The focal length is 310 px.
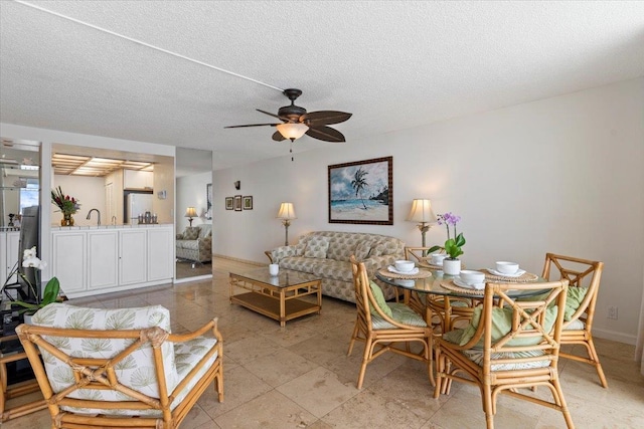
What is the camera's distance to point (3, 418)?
6.32ft

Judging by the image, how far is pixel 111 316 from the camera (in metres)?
1.30

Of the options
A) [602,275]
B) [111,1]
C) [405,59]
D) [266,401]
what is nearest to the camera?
[111,1]

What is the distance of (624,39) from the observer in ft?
7.25

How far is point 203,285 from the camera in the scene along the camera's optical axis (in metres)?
5.43

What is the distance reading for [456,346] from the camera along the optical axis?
1869 mm

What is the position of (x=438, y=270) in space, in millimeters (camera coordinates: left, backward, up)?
(-1019, -2717, -494)

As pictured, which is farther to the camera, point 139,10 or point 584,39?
point 584,39

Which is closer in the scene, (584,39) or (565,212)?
(584,39)

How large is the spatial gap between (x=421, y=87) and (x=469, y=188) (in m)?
1.59

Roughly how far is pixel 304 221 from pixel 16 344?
456 cm

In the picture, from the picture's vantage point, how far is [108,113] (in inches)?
146

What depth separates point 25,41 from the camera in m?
2.14

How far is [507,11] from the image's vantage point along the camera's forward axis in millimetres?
1886

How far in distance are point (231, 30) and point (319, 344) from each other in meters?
2.71

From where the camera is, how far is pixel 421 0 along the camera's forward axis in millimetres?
1767

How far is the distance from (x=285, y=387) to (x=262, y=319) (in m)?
1.47

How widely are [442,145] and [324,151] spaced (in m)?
2.27

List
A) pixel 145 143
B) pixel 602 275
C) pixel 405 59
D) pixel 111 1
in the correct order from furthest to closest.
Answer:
pixel 145 143
pixel 602 275
pixel 405 59
pixel 111 1

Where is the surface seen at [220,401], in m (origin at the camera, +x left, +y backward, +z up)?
(0.68, -2.08, -1.26)

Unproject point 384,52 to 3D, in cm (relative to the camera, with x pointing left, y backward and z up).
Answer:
(-48, -236, 123)

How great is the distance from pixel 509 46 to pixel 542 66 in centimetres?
59

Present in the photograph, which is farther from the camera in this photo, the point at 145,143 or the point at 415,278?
the point at 145,143
